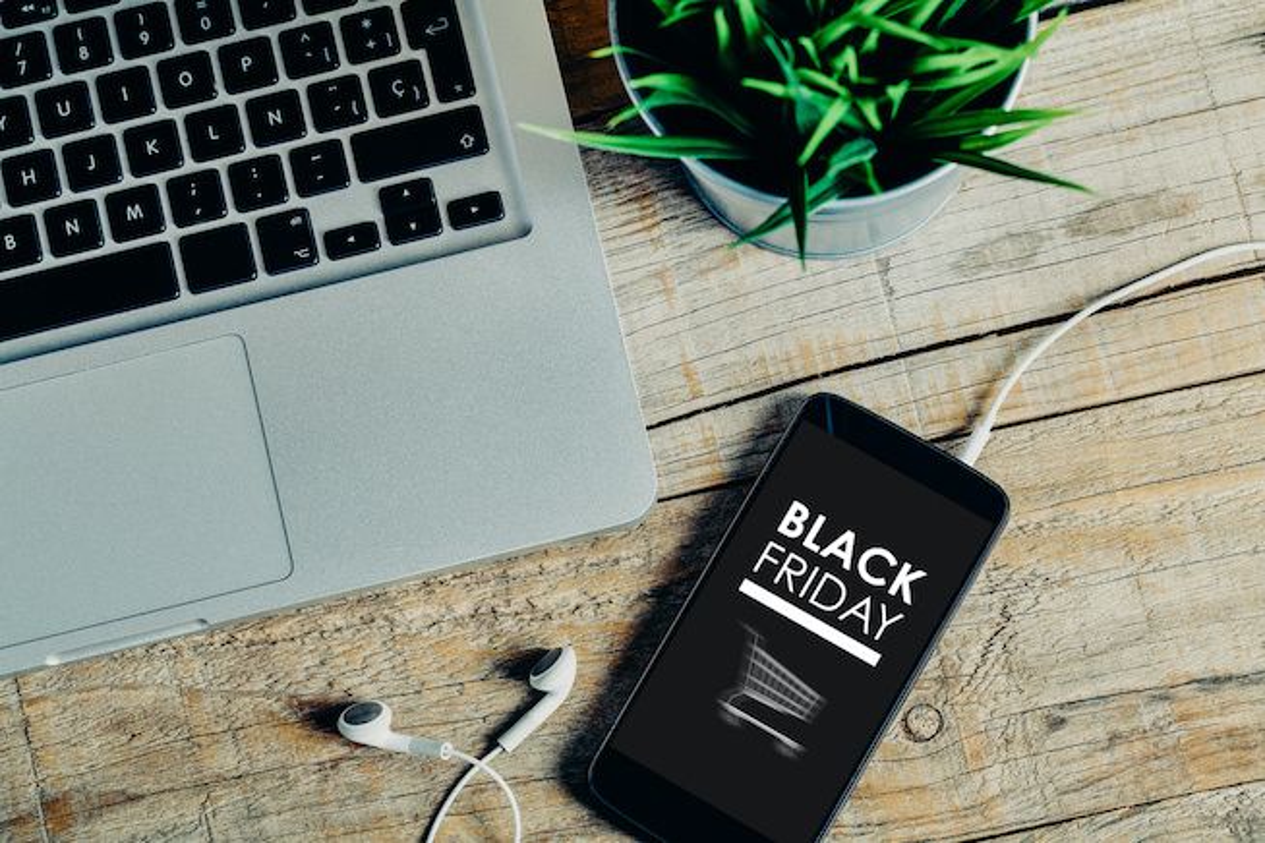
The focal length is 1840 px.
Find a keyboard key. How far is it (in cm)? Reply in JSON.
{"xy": [418, 144], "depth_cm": 57.0}
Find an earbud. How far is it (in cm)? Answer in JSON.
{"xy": [382, 735], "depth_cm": 59.4}
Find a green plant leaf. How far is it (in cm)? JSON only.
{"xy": [648, 144], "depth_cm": 49.5}
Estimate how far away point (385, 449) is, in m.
0.577
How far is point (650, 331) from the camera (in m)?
0.610
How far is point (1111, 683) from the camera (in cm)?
59.6
